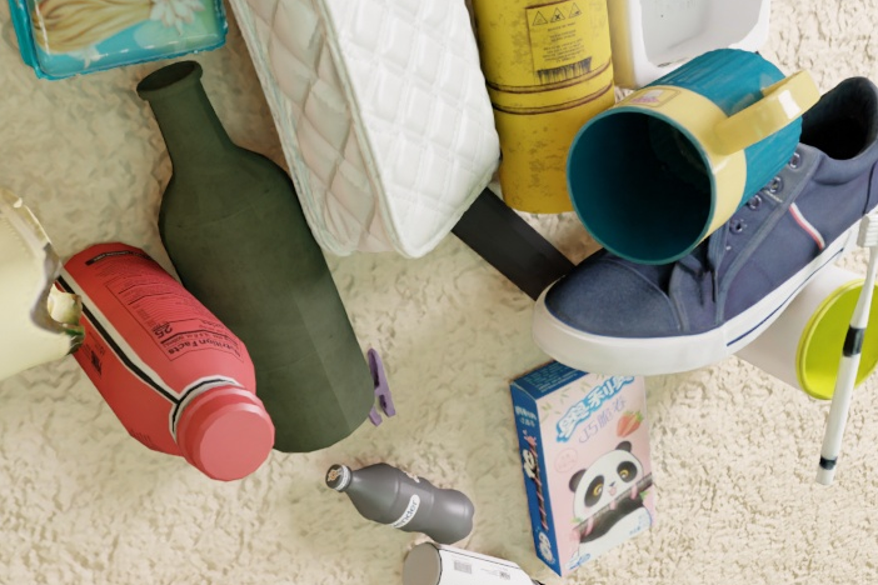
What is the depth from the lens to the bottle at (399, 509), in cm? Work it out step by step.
Edges: (325, 474), (473, 524)
True span parallel to the image plane ~ 9.7 cm
Span in the image = sqrt((473 - 325)**2 + (524 - 474)**2) = 156 px
Focal length ~ 1150 px
Distance = focal length * true span / span in the image = 1150 * 9.7 / 156 = 71.5 cm
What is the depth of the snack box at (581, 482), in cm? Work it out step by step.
Edges: (546, 363), (576, 570)
True span parallel to the image plane ~ 14.2 cm
Span in the image = sqrt((576 - 546)**2 + (570 - 363)**2) = 209 px
Distance = focal length * true span / span in the image = 1150 * 14.2 / 209 = 78.1 cm
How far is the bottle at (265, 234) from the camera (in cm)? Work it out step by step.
Edges: (162, 66), (335, 444)
True span parallel to the image plane ~ 21.0 cm
Span in the image = sqrt((335 - 162)**2 + (444 - 66)**2) = 416 px
Distance = focal length * true span / span in the image = 1150 * 21.0 / 416 = 58.1 cm
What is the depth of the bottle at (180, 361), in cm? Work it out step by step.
Edges: (82, 250), (251, 474)
True span parallel to the image plane ~ 12.7 cm
Span in the image = sqrt((251 - 82)**2 + (474 - 250)**2) = 281 px
Distance = focal length * true span / span in the image = 1150 * 12.7 / 281 = 52.0 cm
